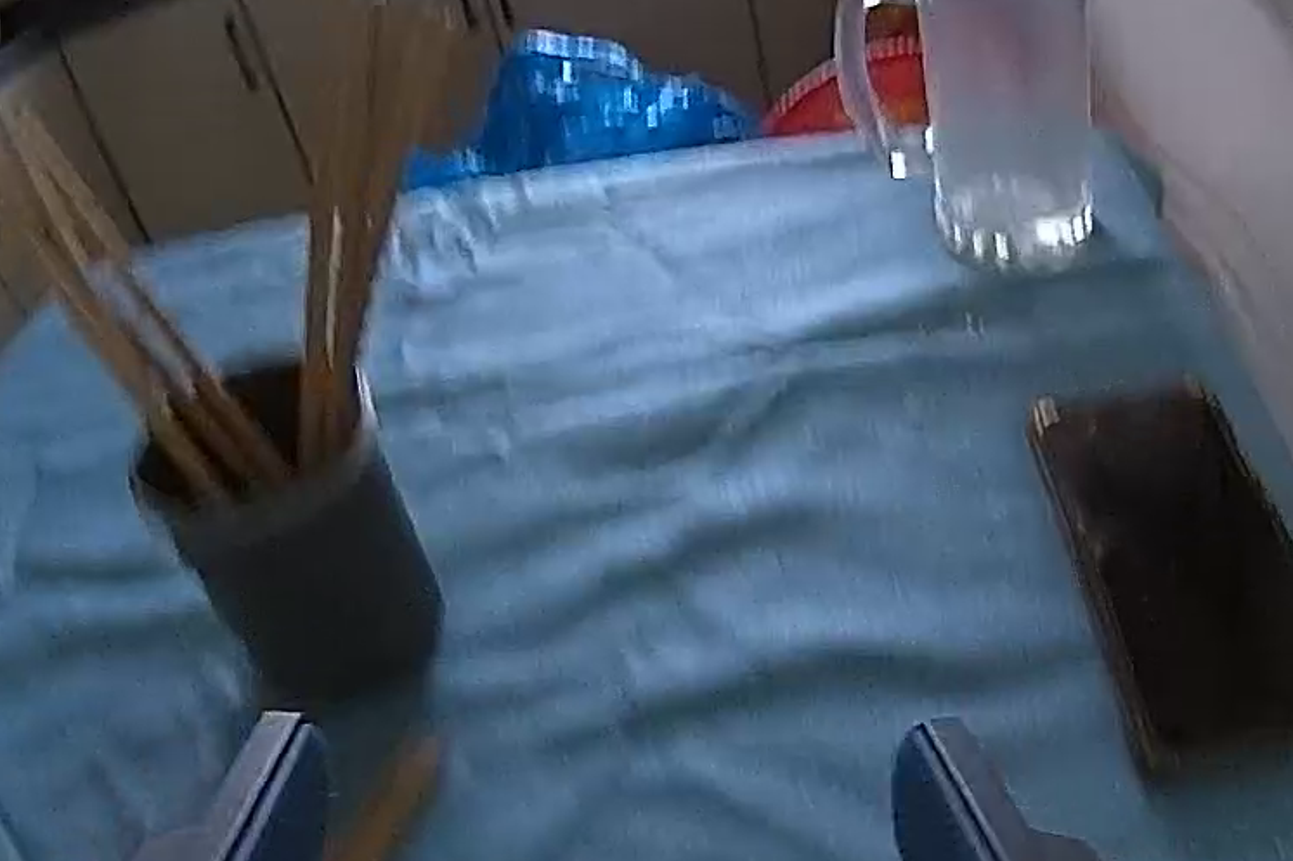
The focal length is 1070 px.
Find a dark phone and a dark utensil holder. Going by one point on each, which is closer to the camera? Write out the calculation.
Dark phone: at (1219, 636), depth ≈ 29.0 cm
Dark utensil holder: at (314, 574), depth ≈ 32.0 cm
Compare the depths: 29.0 < 32.0
Closer to the camera: dark phone
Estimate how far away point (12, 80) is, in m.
1.386
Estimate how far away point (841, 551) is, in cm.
36.6
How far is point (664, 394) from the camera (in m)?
0.451
